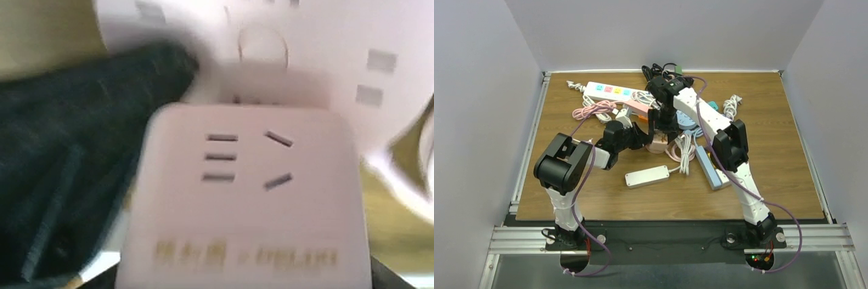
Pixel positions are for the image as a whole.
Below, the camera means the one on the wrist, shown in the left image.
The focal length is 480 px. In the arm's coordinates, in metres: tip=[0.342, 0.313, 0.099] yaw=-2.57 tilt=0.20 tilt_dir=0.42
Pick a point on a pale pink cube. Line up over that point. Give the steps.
Pale pink cube: at (245, 225)
Spot straight below the gripper: (248, 259)
Gap right in the picture ≈ 0.004 m
Gap up in the picture ≈ 0.036 m
Picture right, in the arm's axes = (cos(yaw), sin(yaw)) = (cos(-2.57), sin(-2.57)) = (-0.841, -0.541)
Picture up, in the arm's axes = (-sin(yaw), cos(yaw)) = (0.541, -0.841)
Move = gap right × picture right + gap up × picture up = 0.004 × (-0.841, -0.541) + 0.036 × (0.541, -0.841) = (0.016, -0.032) m
Target = tip + move = (0.342, 0.313) + (0.016, -0.032) = (0.358, 0.281) m
Length of the move = √(0.016² + (-0.032)²) = 0.036 m
Lined up before the move (within 0.02 m)? 0.036 ≥ 0.02, so no
